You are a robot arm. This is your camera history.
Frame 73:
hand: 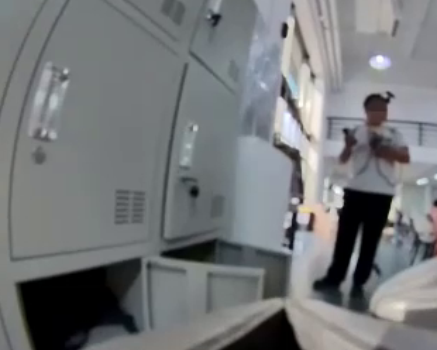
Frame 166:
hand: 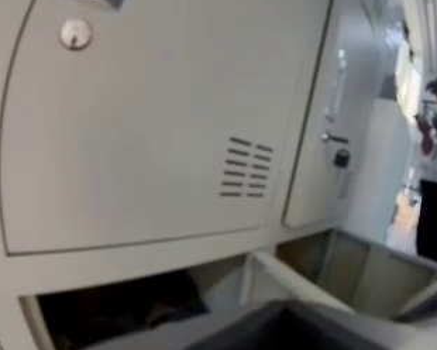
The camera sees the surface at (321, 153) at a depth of 28 cm.
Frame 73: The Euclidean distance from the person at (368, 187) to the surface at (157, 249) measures 158 cm.
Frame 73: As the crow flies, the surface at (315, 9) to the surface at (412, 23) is 239 cm.
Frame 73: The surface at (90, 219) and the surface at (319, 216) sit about 483 cm from each other.
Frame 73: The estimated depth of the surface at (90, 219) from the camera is 35 cm.
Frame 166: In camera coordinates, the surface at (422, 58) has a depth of 335 cm.
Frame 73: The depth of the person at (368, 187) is 137 cm.
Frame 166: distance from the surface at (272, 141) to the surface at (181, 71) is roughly 13 cm
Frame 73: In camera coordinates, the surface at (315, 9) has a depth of 343 cm.
